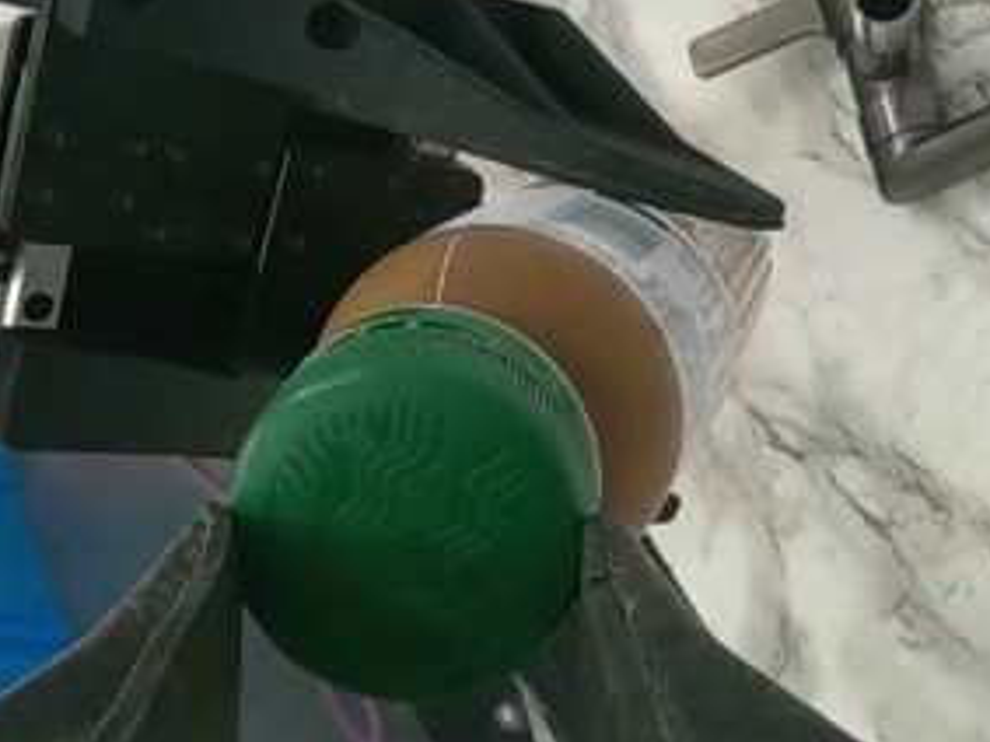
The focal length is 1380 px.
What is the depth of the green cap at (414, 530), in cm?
14.5
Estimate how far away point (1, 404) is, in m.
0.241
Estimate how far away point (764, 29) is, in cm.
47.9
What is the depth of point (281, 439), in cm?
13.9
